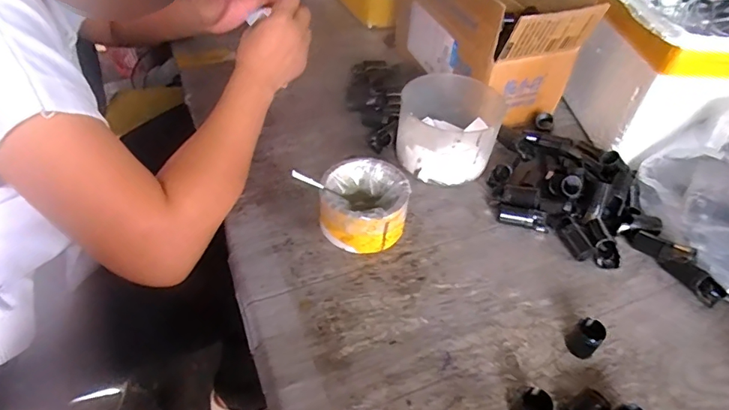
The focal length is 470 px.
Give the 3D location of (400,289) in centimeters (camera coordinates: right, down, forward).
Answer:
(3.2, 7.7, 43.0)

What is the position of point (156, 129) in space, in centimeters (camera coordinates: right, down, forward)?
(-35.8, -13.0, 81.3)

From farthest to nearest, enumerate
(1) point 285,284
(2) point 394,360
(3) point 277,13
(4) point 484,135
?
(3) point 277,13, (4) point 484,135, (1) point 285,284, (2) point 394,360

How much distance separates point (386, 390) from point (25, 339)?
1.532ft

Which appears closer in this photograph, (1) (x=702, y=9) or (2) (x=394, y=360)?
(2) (x=394, y=360)

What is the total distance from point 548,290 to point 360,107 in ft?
1.073

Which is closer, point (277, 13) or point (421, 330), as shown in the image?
point (421, 330)

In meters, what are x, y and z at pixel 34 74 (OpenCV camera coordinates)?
(-0.257, -0.101, 0.367)

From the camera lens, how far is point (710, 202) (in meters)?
0.442

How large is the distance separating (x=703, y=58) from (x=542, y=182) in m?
0.193

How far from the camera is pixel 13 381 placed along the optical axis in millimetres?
568

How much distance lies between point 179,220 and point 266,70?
8.07 inches

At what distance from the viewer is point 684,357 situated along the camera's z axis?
39.9cm

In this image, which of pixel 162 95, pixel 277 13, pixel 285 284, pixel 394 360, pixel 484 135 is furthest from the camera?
pixel 162 95

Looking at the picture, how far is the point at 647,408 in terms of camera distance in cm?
36.6

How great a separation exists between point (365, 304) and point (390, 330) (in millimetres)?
33

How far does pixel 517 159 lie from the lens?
560 mm

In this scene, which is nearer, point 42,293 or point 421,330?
point 421,330

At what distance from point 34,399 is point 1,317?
0.121 m

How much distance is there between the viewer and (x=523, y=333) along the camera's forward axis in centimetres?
40.5

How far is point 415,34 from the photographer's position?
0.666 metres

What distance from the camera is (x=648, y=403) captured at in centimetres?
36.7

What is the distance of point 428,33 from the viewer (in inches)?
24.67
